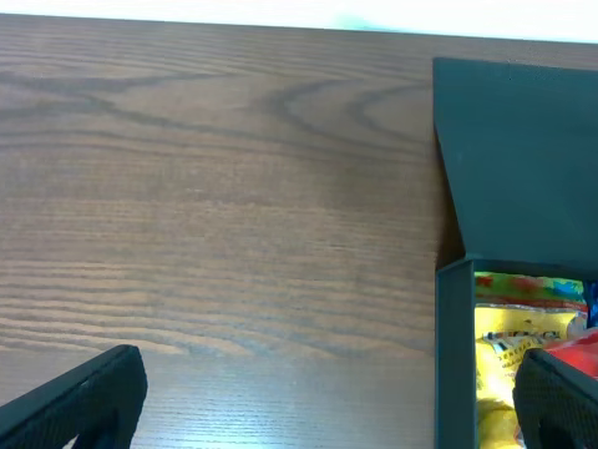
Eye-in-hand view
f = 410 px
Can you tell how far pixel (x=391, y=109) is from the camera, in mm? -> 430mm.
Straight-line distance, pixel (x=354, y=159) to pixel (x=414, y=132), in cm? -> 7.2cm.
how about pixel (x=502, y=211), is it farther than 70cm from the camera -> No.
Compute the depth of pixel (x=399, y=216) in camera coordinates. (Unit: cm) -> 40.1cm.
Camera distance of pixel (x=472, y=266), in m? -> 0.312m.
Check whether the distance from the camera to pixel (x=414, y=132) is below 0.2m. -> No.
